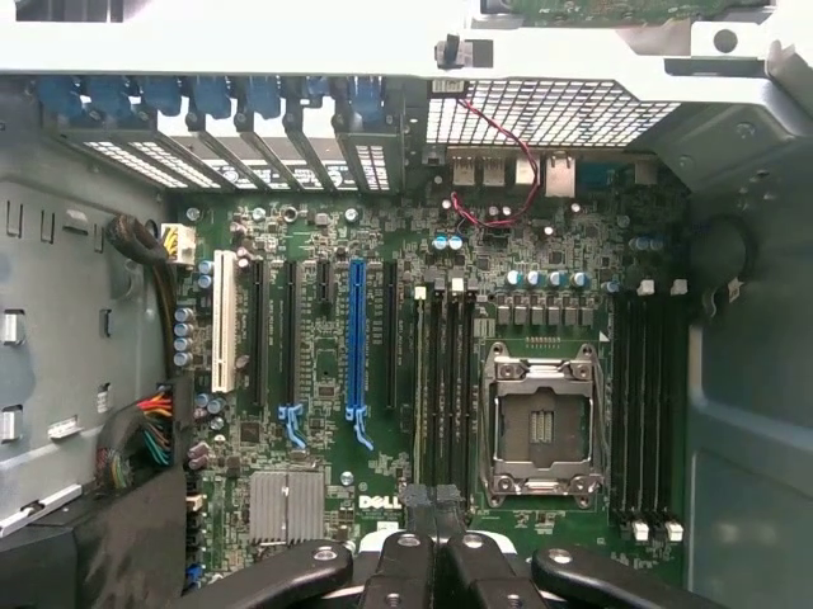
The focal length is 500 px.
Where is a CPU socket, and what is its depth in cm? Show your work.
Location: (543, 425)
Opposite edges: (541, 494), (543, 359)
Size in the image = √((543 - 541)² + (494 - 359)²) = 135 px
True size ≈ 8.4 cm
Distance from the camera = focal length × true size / size in the image = 500 × 8.4 / 135 = 31.1 cm
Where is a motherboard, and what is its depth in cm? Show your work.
Location: (376, 345)
Opposite edges: (193, 372), (680, 375)
Size in the image = √((680 - 193)² + (375 - 372)²) = 487 px
True size ≈ 30.7 cm
Distance from the camera = focal length × true size / size in the image = 500 × 30.7 / 487 = 31.5 cm
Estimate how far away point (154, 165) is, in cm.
25.7
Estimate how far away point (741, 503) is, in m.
0.26
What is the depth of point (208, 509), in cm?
31.5
